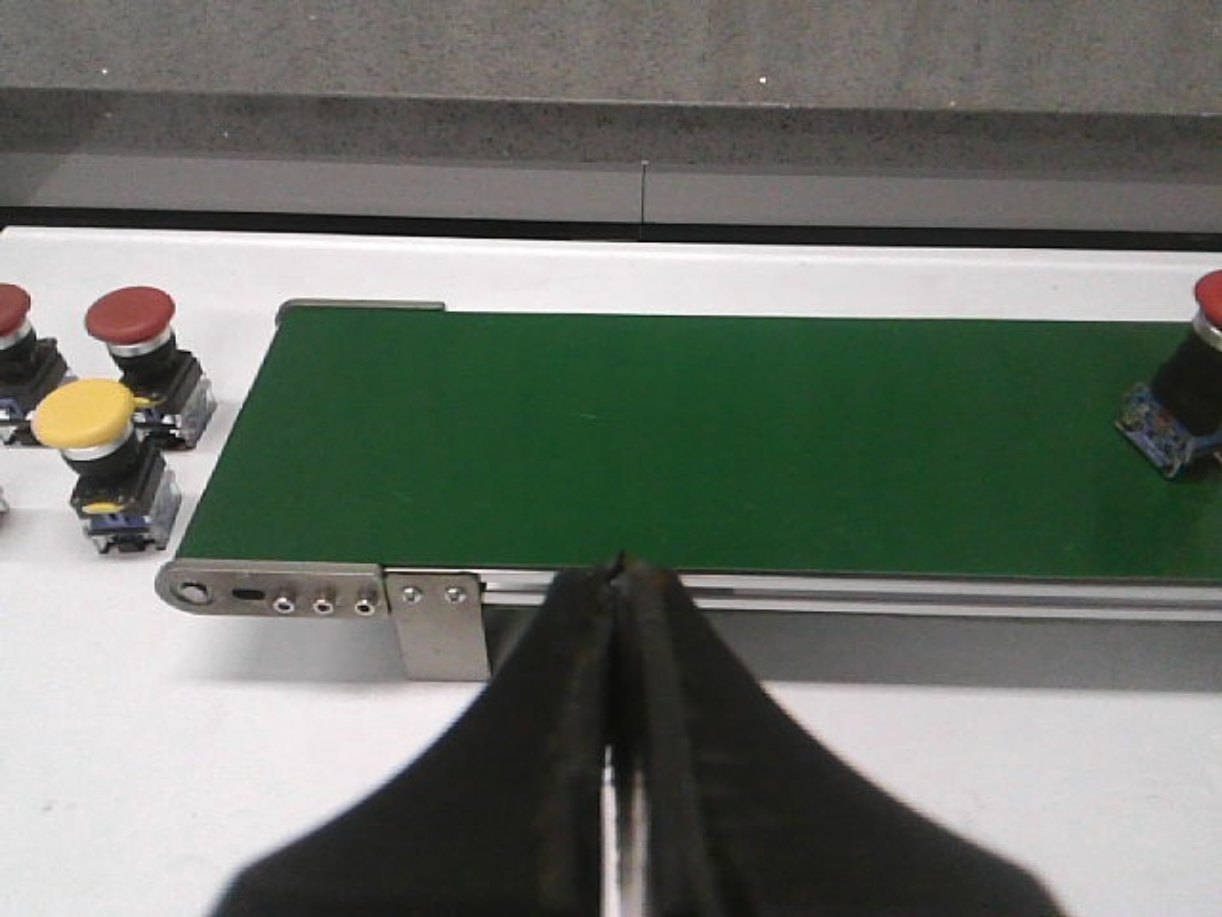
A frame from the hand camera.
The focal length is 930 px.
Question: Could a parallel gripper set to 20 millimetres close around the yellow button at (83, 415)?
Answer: no

